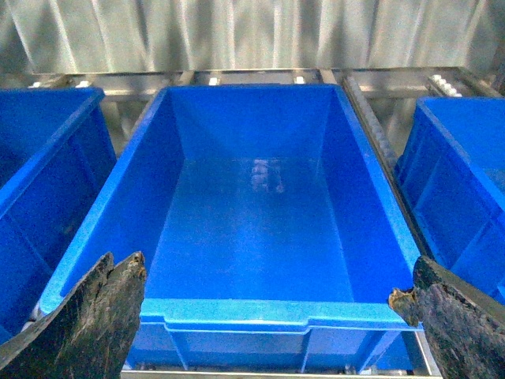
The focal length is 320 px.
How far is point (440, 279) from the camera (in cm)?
8.4
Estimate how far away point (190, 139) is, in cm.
72.1
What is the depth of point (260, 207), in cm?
62.2
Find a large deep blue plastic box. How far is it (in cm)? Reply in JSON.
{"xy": [253, 197], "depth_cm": 64.5}
